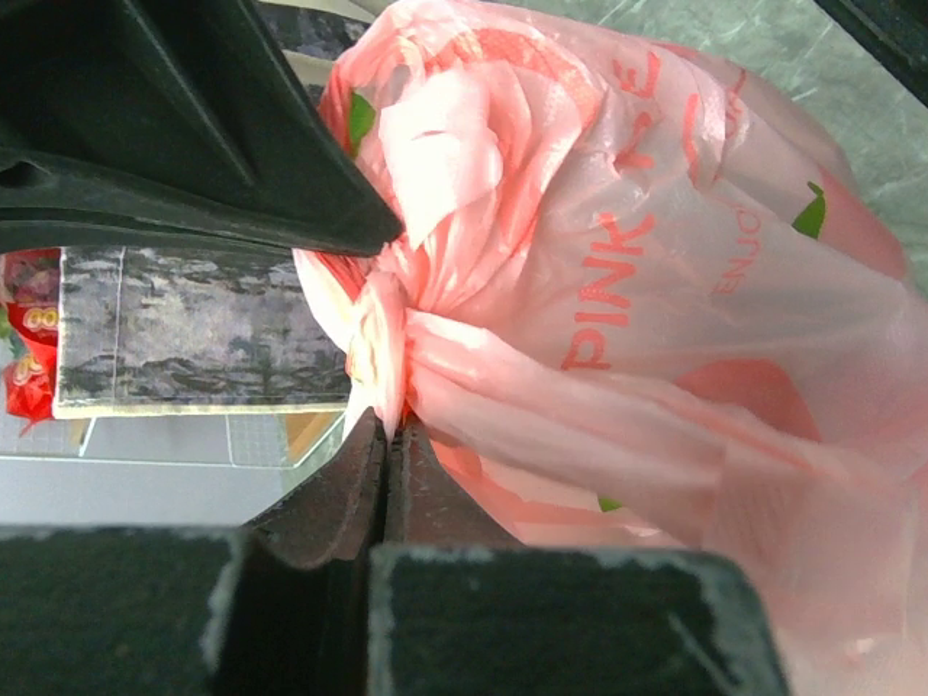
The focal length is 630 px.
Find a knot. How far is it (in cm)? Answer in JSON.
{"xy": [376, 344], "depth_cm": 13.9}
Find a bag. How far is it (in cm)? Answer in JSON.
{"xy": [661, 347], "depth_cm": 17.0}
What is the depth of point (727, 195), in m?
0.18
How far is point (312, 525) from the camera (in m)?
0.08
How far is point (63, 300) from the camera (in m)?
0.30
